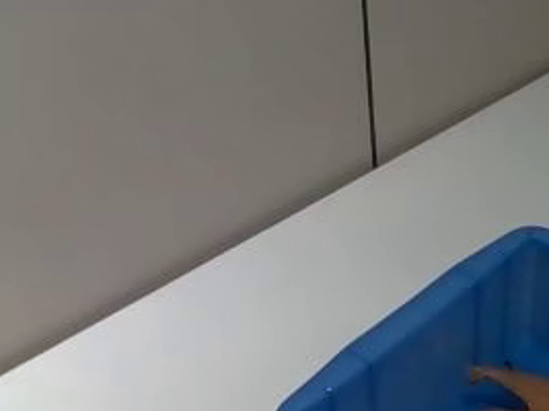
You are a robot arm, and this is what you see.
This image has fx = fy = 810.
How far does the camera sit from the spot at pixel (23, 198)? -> 43.2 centimeters.
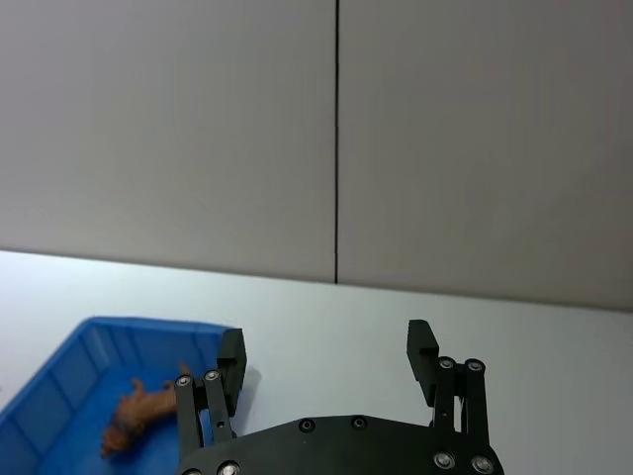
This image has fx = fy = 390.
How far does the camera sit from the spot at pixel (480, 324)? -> 48.8 centimeters.
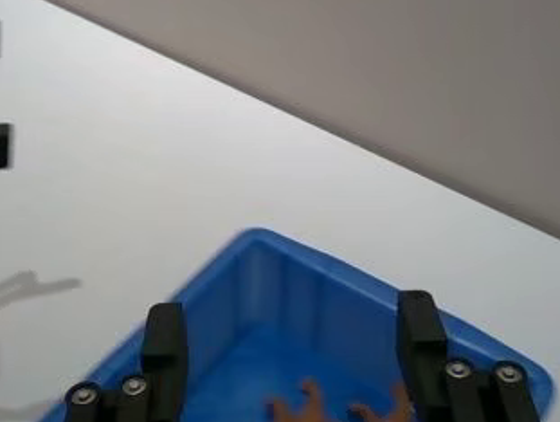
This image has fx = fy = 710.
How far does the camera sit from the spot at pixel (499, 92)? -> 48.2 centimeters.
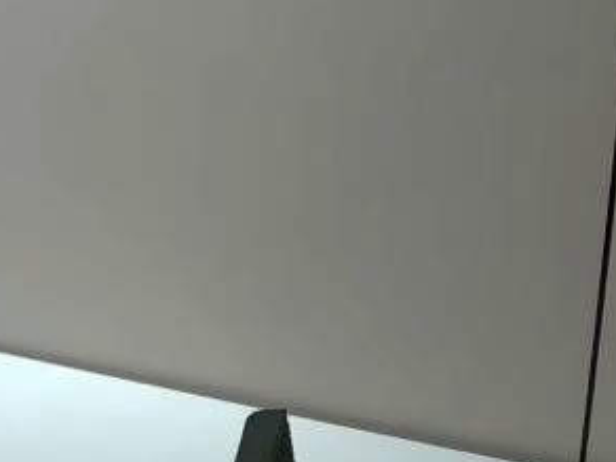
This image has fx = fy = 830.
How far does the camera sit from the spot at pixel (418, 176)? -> 52.8 centimeters.
